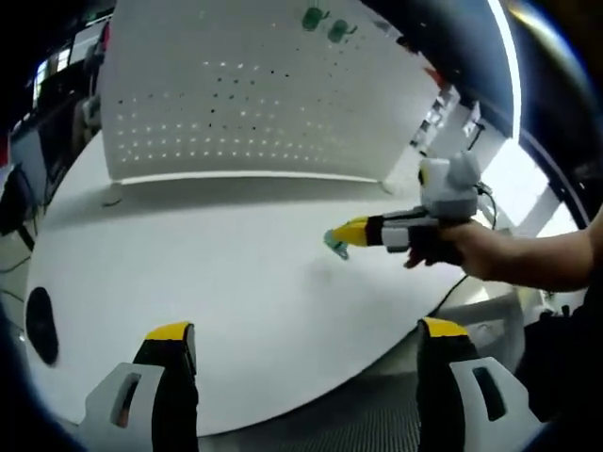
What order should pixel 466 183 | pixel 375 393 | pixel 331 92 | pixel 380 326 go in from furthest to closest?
1. pixel 331 92
2. pixel 380 326
3. pixel 375 393
4. pixel 466 183

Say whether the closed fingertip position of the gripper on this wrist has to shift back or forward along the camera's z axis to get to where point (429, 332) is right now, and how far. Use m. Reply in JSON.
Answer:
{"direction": "back", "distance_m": 0.046}

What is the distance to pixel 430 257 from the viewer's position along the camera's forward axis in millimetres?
223

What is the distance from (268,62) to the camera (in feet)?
0.714

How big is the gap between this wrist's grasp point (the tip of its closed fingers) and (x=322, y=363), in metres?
0.125

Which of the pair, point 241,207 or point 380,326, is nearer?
point 380,326

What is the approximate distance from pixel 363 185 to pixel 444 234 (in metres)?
0.371

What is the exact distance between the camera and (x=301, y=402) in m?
0.153

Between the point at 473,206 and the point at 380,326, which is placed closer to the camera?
the point at 473,206

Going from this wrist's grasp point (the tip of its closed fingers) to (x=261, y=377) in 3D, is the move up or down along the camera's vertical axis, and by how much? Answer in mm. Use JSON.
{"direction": "down", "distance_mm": 100}

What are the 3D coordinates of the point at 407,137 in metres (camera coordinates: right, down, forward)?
(0.297, -0.270, 0.478)

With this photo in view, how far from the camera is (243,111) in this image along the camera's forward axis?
0.270 meters

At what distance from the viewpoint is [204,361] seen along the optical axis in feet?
0.500

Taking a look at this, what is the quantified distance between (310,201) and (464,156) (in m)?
0.287

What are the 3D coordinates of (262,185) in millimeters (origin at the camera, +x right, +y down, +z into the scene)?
(-81, -87, 372)

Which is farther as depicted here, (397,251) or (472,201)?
(397,251)

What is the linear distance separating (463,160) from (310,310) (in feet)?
0.813

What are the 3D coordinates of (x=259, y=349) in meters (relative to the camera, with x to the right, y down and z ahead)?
(-0.048, 0.127, 0.183)

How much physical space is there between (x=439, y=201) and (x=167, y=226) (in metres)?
0.342

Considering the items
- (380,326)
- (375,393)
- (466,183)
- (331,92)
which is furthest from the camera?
(331,92)

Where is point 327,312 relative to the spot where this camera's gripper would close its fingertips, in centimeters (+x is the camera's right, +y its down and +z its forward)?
(3.2, 5.5, 11.9)

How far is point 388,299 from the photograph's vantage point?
0.290 metres

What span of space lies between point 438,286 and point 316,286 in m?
0.298

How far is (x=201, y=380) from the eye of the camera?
136 millimetres

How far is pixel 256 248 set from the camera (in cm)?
27.2

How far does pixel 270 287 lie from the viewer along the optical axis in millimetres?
240

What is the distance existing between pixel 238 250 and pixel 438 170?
26.2 cm
